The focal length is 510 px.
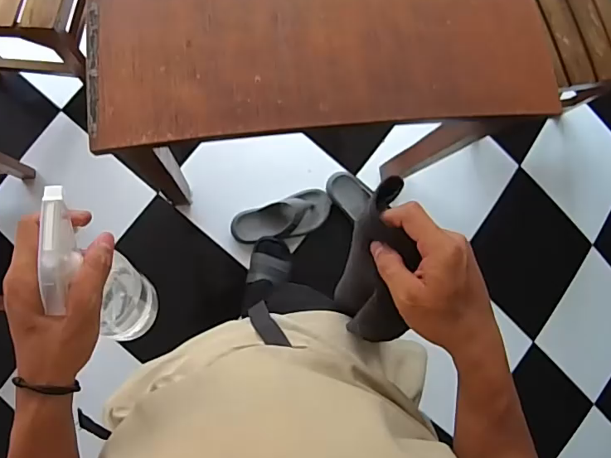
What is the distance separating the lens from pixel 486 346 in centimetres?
37.5

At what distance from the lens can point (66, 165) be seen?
1.33 m

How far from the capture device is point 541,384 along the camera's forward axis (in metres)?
1.56

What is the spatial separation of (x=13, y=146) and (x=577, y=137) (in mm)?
1861

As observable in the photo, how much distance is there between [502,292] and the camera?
1.59 meters

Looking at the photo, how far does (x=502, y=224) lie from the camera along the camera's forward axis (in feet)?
5.20

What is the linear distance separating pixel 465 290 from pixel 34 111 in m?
1.49

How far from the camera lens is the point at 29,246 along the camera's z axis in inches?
12.39

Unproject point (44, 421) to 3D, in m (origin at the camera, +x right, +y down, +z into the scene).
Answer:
(-0.180, 0.139, 0.309)

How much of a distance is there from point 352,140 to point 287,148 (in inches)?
11.01

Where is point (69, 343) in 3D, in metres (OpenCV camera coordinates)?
(-0.160, 0.080, 0.318)

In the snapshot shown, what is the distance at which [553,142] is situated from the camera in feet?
5.13

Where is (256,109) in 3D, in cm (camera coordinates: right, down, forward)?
(-6.0, -15.0, 62.7)

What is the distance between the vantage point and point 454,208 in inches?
60.78

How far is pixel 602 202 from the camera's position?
1629 millimetres
